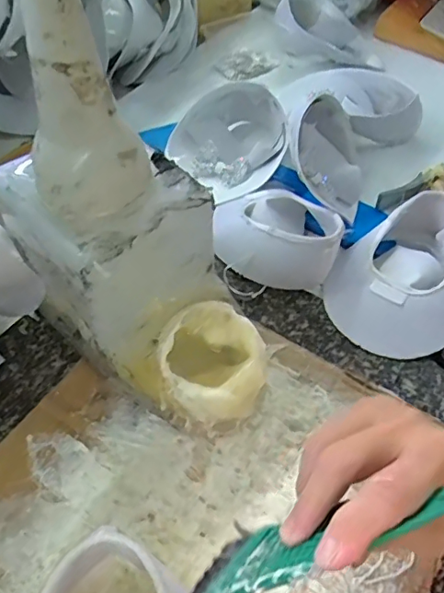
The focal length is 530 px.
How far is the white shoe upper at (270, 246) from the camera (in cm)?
47.4
